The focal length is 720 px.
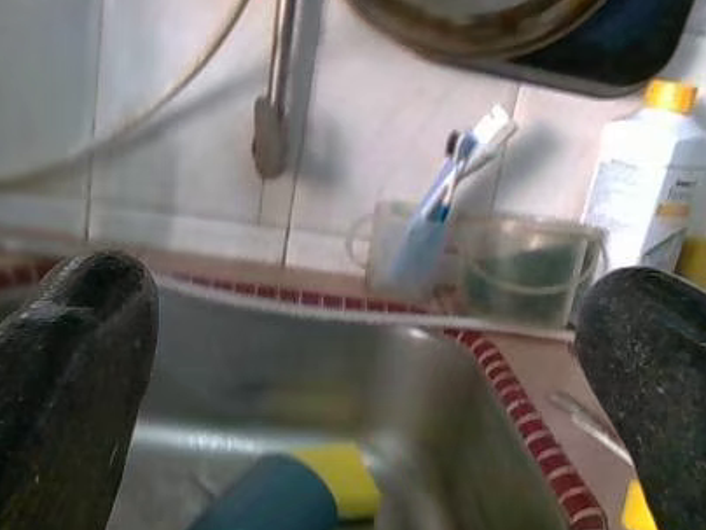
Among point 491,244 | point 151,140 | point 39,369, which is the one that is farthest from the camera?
point 151,140

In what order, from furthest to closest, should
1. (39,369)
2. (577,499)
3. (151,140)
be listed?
(151,140) > (577,499) > (39,369)

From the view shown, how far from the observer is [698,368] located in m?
0.079

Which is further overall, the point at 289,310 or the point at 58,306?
the point at 289,310

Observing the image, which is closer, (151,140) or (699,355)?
(699,355)

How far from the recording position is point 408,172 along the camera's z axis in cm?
68.1

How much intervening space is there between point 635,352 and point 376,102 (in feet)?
1.936

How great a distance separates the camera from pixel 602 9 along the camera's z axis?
1.955 feet

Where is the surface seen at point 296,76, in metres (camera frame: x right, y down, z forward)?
(-0.054, -0.176, 0.644)

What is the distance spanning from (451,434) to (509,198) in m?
0.243

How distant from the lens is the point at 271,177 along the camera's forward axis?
600mm

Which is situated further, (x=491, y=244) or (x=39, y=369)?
(x=491, y=244)

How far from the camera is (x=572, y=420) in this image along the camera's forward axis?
489 millimetres

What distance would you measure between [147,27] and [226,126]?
0.372 ft

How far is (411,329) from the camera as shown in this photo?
622 millimetres

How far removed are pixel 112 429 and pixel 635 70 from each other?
64.3cm

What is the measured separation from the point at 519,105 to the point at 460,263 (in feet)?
0.560

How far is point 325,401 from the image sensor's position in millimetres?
648

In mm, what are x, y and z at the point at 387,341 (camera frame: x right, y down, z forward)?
(29, 67, 626)

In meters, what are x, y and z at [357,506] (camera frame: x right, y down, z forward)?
(0.003, 0.201, 0.592)

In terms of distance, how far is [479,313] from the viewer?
61.3 centimetres

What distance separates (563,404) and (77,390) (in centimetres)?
48.1

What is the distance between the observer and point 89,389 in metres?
0.074
